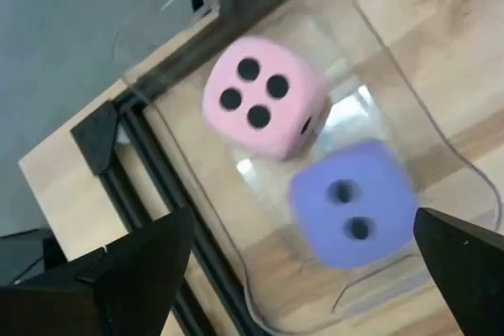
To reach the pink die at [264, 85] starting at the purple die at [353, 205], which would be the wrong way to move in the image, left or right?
right
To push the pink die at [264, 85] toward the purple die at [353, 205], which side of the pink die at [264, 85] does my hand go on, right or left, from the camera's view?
left
